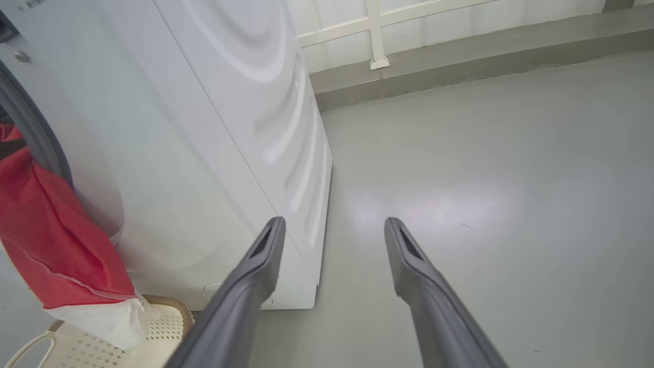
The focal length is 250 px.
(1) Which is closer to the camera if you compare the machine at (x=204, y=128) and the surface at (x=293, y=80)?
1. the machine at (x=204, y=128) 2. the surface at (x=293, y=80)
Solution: 1.
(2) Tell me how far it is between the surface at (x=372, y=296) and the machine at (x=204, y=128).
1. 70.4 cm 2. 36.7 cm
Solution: 2.
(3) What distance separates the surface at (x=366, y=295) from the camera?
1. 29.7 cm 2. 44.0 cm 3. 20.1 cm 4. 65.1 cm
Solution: 2.
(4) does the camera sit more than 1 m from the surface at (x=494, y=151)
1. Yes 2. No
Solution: 2.
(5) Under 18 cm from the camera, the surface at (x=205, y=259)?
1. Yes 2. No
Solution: 2.
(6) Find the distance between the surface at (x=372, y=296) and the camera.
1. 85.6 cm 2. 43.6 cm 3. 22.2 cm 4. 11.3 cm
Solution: 2.
